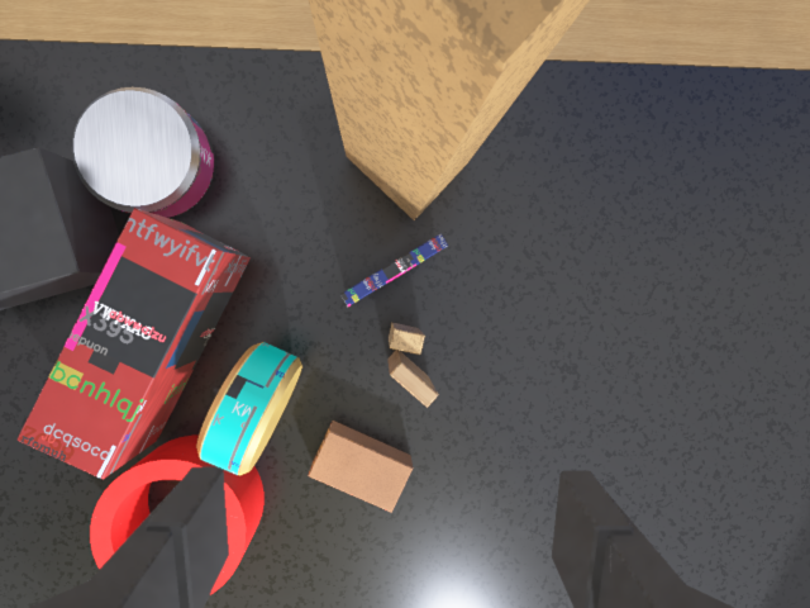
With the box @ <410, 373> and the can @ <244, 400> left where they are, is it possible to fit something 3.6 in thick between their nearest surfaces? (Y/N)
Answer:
N.
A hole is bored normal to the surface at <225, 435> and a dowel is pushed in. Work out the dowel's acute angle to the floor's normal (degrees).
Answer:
10°.
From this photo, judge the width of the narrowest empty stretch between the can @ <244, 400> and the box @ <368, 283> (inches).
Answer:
2.0 in.
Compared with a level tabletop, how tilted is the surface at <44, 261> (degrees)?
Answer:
0°.
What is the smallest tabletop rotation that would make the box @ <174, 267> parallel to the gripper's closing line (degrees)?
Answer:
64°.
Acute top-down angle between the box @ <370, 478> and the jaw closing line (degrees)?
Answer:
25°.
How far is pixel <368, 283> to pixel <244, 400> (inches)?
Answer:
4.1 in.
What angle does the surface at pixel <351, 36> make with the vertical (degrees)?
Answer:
0°.
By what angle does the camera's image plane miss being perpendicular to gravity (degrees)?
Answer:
4°.
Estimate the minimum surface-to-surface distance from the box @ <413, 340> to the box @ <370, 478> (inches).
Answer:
3.0 in.
